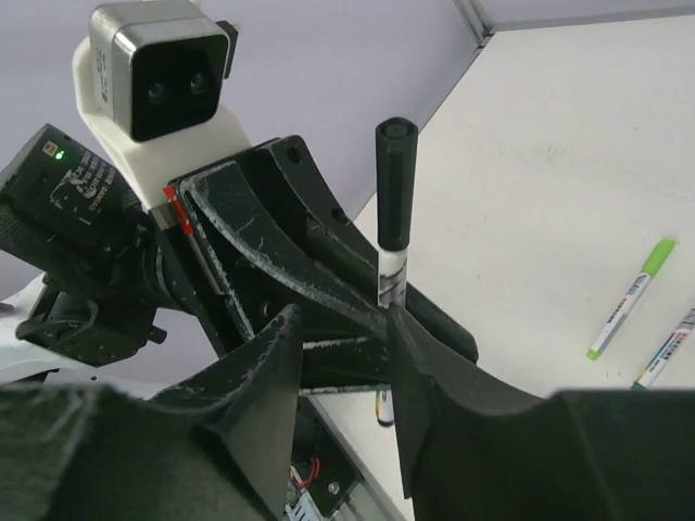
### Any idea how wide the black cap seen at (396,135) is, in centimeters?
1.1 cm

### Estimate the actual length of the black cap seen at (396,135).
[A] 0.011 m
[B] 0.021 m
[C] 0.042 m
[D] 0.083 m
C

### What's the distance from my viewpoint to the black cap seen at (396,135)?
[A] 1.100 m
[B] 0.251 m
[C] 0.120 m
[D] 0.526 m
C

